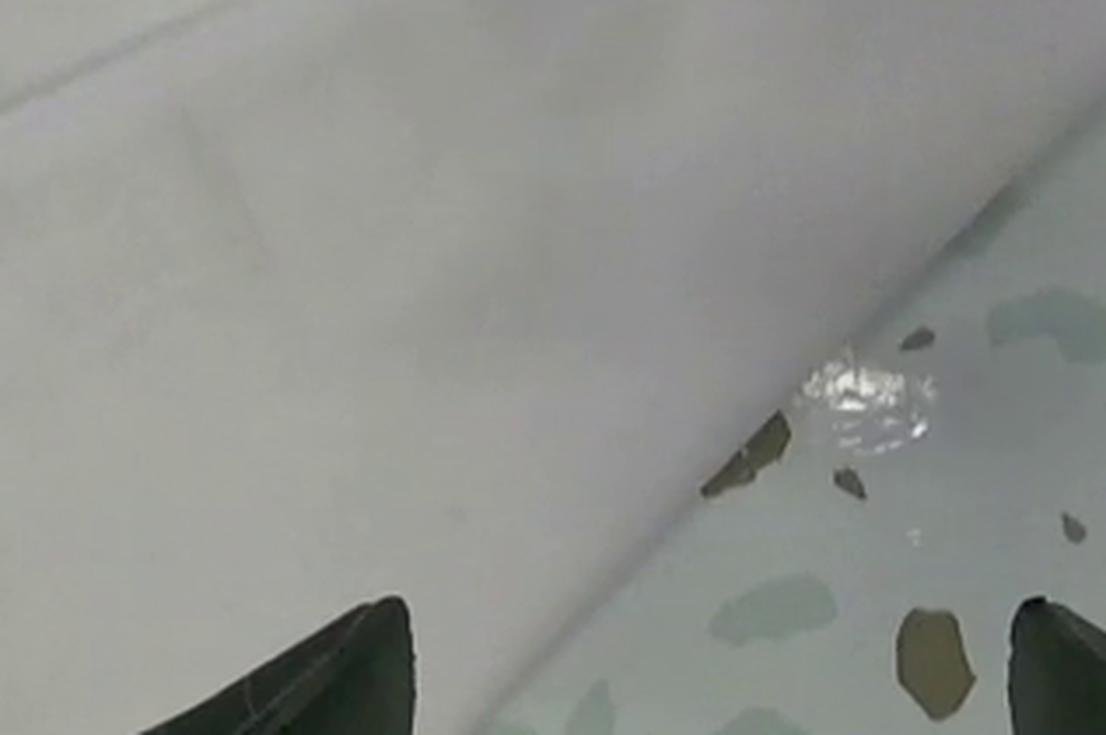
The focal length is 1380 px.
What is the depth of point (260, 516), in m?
0.23
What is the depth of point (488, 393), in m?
0.22
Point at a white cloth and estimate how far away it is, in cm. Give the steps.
Pixel: (400, 274)
Opposite edges: (224, 5), (461, 734)
Apparent span = √((461 - 224)² + (734 - 5)²) = 767 px
Actual span ≈ 12.6 cm
Distance from the camera = focal length · actual span / apparent span = 1380 · 12.6 / 767 = 22.7 cm
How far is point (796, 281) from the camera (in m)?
0.20
